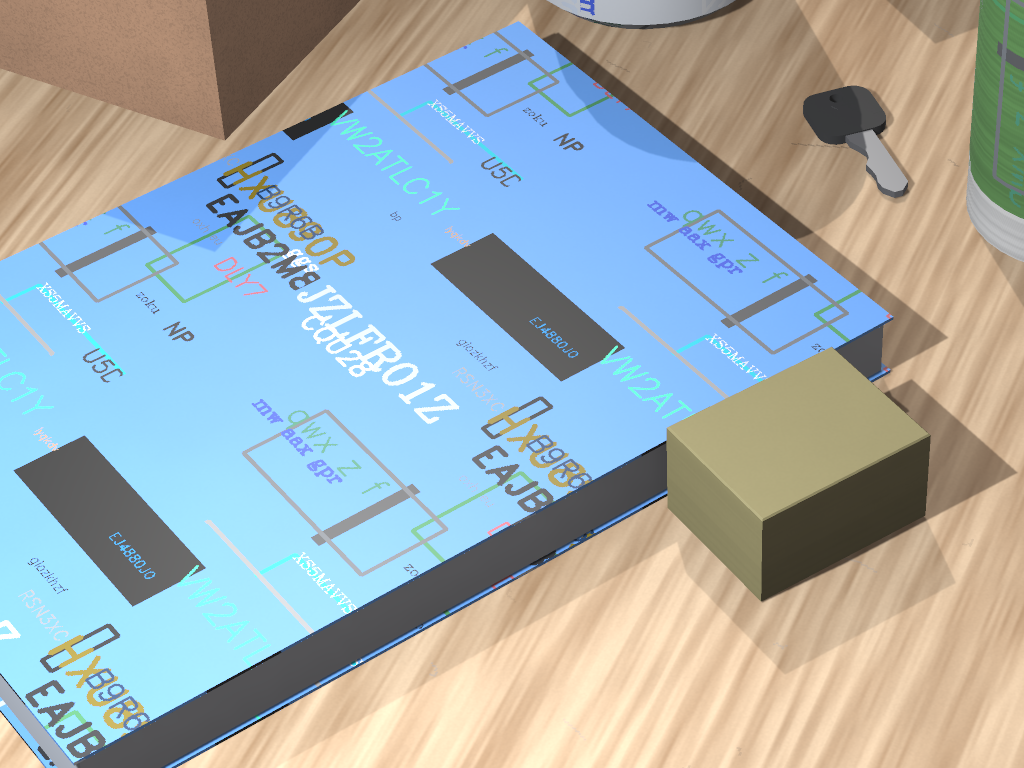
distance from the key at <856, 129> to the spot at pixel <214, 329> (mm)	202
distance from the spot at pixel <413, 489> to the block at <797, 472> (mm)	95
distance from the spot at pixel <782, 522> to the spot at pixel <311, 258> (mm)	162
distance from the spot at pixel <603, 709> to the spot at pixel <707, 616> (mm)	39
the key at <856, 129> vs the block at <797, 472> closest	block
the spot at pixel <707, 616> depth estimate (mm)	751
